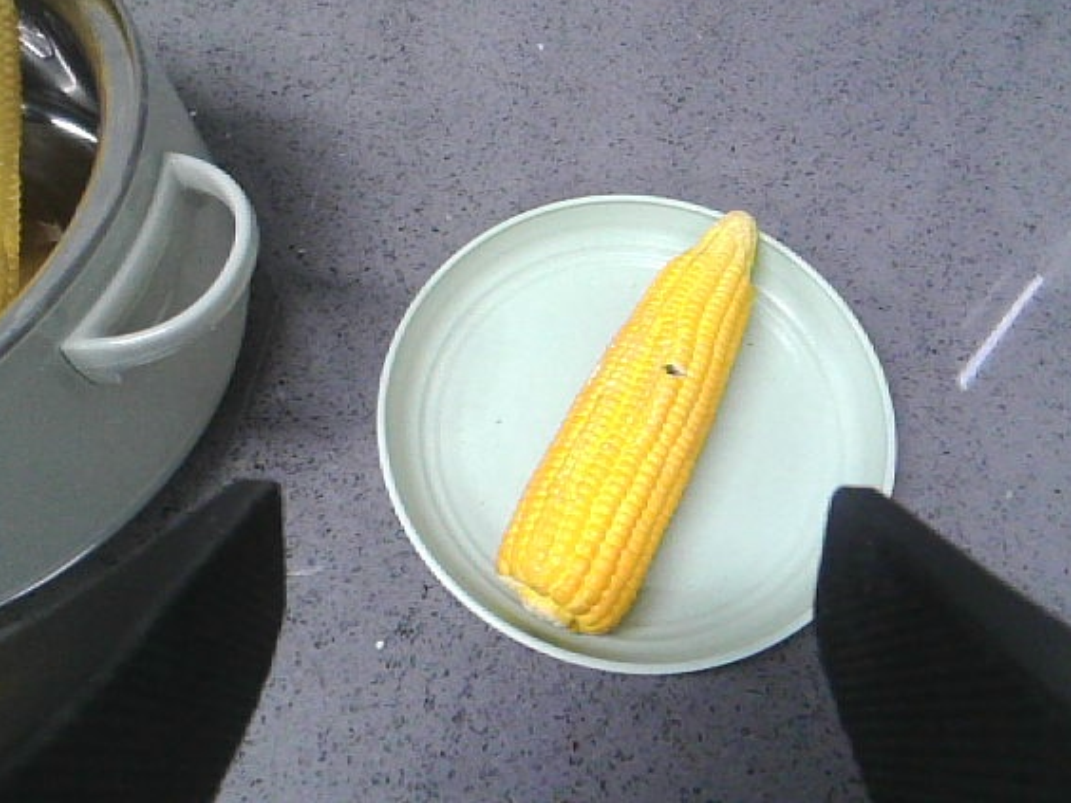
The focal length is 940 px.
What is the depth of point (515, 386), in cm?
38.3
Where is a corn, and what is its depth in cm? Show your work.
Pixel: (604, 490)
Opposite edges: (584, 388), (704, 442)
Span in pixels = √((704 - 584)² + (442 - 388)²) = 132 px
Actual span ≈ 4.7 cm
Depth = focal length · actual span / span in pixels = 940 · 4.7 / 132 = 33.5 cm
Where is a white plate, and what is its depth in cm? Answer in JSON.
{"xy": [504, 336], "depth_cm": 39.1}
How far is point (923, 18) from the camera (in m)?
0.51
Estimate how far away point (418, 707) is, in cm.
32.9
